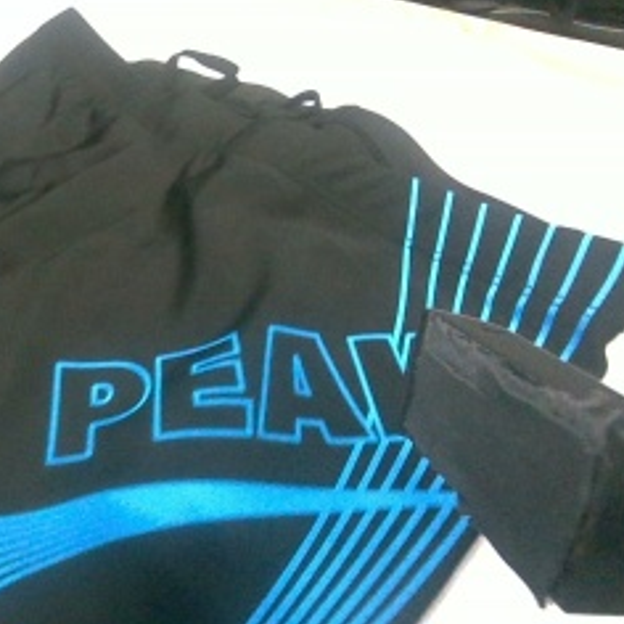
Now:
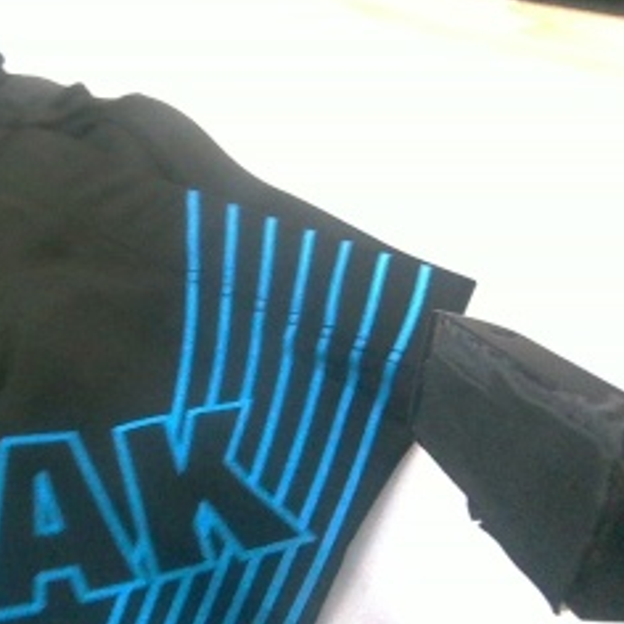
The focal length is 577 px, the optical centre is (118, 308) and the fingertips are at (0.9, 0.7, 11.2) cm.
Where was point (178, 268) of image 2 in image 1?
[397, 234]
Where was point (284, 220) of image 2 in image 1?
[492, 207]
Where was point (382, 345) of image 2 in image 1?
[579, 303]
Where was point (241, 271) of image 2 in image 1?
[452, 241]
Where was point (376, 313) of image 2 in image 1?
[576, 279]
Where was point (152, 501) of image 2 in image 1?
[378, 389]
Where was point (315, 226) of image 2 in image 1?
[521, 213]
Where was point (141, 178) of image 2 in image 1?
[368, 165]
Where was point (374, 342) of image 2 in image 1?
[572, 300]
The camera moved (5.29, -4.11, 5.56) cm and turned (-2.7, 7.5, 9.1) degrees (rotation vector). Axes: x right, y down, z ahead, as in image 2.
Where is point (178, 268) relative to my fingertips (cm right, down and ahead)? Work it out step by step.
In image 1: (397, 234)
Lens distortion: small
Without the rotation = (397, 234) rotated by (2.7, -7.5, -9.1) degrees = (295, 175)
Disparity in x = 295 - 178 = 117 px
Pixels from centre = 295 - 118 = 177 px
Depth = (focal length * move right - pixels from centre * move ahead) / disparity = (577 * 5.29 - 177 * 5.56) / 117 = (3052.33 - 984.12) / 117 = 2068.21 / 117 = 17.7 cm
Right of the camera = (x - centre x) * depth / focal length = (178 - 118) * 17.7 / 577 = 1.8 cm
Down from the camera = (y - centre y) * depth / focal length = (268 - 308) * 17.7 / 577 = -1.2 cm
From the fingertips = (right, down, depth) - fingertips = (1.8, -1.2, 17.7) - (0.9, 0.7, 11.2) = (0.9, -1.9, 6.5) cm
Is that point where the fingertips would close? no
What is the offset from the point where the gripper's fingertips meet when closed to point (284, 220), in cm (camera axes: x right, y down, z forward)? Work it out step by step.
In image 1: (492, 207)
Lens distortion: small
Without the rotation = (492, 207) rotated by (2.7, -7.5, -9.1) degrees = (375, 138)
Disparity in x = 375 - 284 = 91 px
Pixels from centre = 375 - 118 = 257 px
Depth = (focal length * move right - pixels from centre * move ahead) / disparity = (577 * 5.29 - 257 * 5.56) / 91 = (3052.33 - 1428.92) / 91 = 1623.41 / 91 = 17.8 cm
Right of the camera = (x - centre x) * depth / focal length = (284 - 118) * 17.8 / 577 = 5.1 cm
Down from the camera = (y - centre y) * depth / focal length = (220 - 308) * 17.8 / 577 = -2.7 cm
From the fingertips = (right, down, depth) - fingertips = (5.1, -2.7, 17.8) - (0.9, 0.7, 11.2) = (4.2, -3.4, 6.6) cm
Is that point where the fingertips would close? no
